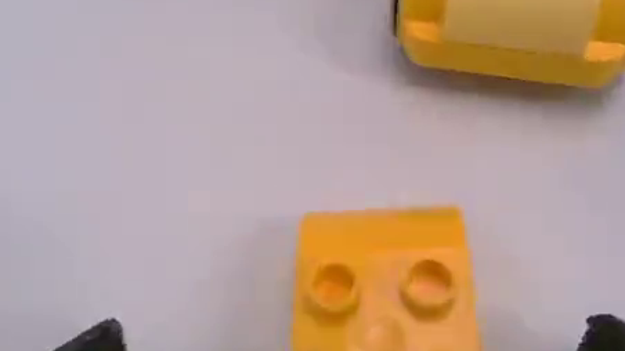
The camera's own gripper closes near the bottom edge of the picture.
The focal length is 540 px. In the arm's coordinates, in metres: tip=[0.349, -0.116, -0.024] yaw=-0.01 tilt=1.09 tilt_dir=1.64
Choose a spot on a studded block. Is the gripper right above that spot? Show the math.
Studded block: at (385, 340)
Where the gripper would land: (357, 347)
Gap right in the image ≈ 0.006 m
Gap up in the image ≈ -0.001 m
Image right, in the arm's axes = (cos(yaw), sin(yaw)) = (cos(-0.01), sin(-0.01)) = (1.000, -0.010)
Image up, in the arm's axes = (-sin(yaw), cos(yaw)) = (0.010, 1.000)
Move = gap right × image right + gap up × image up = 0.006 × (1.000, -0.010) + (-0.001) × (0.010, 1.000) = (0.006, -0.001) m
Target = tip + move = (0.349, -0.116) + (0.006, -0.001) = (0.355, -0.117) m
Length of the move = √(0.006² + (-0.001)²) = 0.006 m
Lined up (within 0.02 m)? 0.006 < 0.02, so yes
